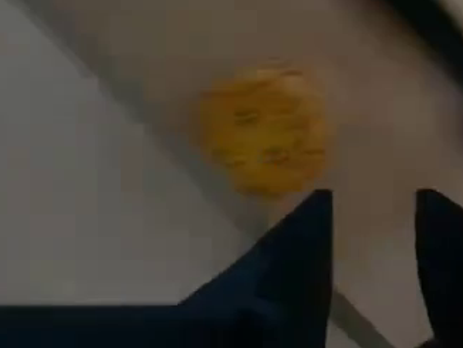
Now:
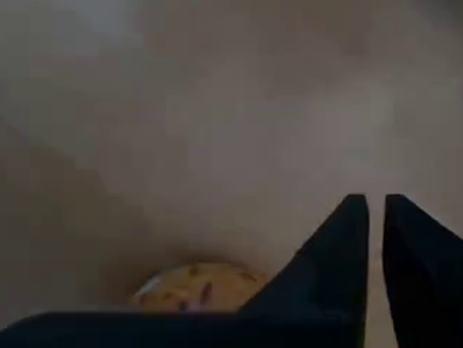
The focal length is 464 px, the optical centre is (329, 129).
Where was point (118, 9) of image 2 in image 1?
[240, 31]
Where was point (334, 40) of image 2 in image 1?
[357, 61]
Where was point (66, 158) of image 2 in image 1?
[194, 114]
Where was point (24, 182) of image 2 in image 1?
[168, 125]
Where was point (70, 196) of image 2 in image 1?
[191, 138]
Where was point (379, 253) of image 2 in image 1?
on the gripper
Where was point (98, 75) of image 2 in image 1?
[222, 67]
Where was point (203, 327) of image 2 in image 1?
on the gripper
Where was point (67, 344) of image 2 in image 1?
on the gripper
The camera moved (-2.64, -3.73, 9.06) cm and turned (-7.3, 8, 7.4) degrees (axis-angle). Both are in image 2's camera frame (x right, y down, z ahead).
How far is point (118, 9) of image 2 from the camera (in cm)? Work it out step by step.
Same point in image 1: (240, 31)
Lens distortion: small
With the camera's turn undone = (240, 31) rotated by (7.3, -8, -7.4) degrees = (149, -20)
Parallax in x = 149 - 118 = 31 px
Pixels from centre = 149 - 329 = -180 px
Depth = (focal length * move right - pixels from centre * move ahead) / parallax = (464 * (-2.64) - (-180) * 9.06) / 31 = (-1224.96 - (-1630.8)) / 31 = 405.84 / 31 = 13.1 cm
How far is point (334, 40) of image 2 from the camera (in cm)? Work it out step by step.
Same point in image 1: (357, 61)
Lens distortion: small
With the camera's turn undone = (357, 61) rotated by (7.3, -8, -7.4) degrees = (279, 0)
Parallax in x = 279 - 334 = -55 px
Pixels from centre = 279 - 329 = -50 px
Depth = (focal length * move right - pixels from centre * move ahead) / parallax = (464 * (-2.64) - (-50) * 9.06) / (-55) = (-1224.96 - (-453)) / (-55) = -771.96 / (-55) = 14.0 cm
